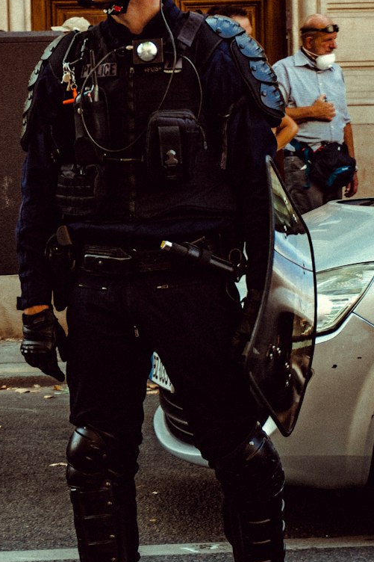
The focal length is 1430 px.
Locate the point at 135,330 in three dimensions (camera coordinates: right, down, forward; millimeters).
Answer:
(-131, 126, 3655)

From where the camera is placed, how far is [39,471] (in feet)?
18.9

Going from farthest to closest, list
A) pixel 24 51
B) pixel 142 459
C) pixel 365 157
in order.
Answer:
pixel 365 157, pixel 24 51, pixel 142 459

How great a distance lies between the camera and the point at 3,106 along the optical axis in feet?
27.7

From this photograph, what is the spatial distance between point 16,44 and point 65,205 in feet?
16.1

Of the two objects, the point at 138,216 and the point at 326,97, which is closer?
the point at 138,216

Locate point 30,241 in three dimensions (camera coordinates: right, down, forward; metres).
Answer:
(-0.41, -0.11, 3.78)

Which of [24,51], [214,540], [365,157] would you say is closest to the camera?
[214,540]

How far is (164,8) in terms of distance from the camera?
3714mm

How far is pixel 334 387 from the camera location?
4.59m

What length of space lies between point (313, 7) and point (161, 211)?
384 inches

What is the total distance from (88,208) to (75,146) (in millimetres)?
165

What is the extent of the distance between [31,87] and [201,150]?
0.52 m

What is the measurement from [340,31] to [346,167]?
467cm

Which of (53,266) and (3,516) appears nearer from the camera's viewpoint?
(53,266)

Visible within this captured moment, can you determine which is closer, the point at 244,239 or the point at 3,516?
the point at 244,239

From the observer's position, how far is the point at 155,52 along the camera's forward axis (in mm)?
3627

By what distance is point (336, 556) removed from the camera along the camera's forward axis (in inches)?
178

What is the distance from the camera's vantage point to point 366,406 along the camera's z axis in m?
4.61

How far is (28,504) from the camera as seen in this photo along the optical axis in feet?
17.3

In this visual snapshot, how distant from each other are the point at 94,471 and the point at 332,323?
1246mm

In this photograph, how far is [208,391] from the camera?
11.9ft

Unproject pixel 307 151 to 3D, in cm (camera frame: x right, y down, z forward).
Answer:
(74, -80, 879)
